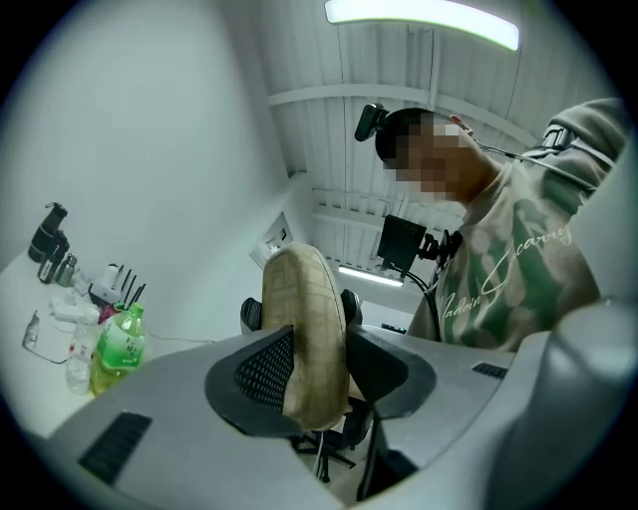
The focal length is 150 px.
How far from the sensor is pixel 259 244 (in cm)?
134.2

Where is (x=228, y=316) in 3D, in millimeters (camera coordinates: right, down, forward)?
(-808, 572, 1201)

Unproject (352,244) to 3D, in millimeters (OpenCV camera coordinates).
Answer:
(628, -163, 2708)

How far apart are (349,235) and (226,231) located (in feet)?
6.281

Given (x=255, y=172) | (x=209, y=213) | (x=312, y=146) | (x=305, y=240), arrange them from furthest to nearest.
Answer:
(x=305, y=240), (x=312, y=146), (x=255, y=172), (x=209, y=213)

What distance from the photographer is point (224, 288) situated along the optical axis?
1.095 metres

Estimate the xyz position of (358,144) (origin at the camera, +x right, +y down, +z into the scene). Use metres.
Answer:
(0.420, -1.129, 1.345)

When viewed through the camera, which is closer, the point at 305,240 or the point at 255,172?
the point at 255,172

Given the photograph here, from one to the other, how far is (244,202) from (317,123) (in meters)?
1.115

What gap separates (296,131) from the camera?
143.4 cm

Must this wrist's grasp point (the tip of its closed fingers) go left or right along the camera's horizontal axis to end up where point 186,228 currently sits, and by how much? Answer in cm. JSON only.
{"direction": "left", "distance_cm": 89.5}

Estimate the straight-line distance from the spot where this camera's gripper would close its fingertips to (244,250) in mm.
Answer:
1274

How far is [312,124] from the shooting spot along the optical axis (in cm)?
131.1

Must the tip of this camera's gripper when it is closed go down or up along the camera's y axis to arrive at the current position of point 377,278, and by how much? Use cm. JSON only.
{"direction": "down", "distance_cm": 39.0}

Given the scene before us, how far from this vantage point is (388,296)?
11.055 ft

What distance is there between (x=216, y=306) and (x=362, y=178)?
1.979m

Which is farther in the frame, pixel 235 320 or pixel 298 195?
pixel 298 195

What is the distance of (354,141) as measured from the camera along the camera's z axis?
1.335 m

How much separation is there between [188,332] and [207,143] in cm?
138.6

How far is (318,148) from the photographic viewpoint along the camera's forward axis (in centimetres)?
153.3

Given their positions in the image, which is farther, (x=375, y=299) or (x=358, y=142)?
(x=375, y=299)

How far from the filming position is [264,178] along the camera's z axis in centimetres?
141.3

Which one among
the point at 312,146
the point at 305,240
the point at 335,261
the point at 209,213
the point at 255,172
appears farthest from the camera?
the point at 335,261

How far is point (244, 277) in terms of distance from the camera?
127.1 centimetres

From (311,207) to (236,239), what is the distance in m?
1.223

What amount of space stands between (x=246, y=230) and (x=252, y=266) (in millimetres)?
340

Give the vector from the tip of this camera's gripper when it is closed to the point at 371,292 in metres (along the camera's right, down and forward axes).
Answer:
(1.284, 0.891, 3.373)
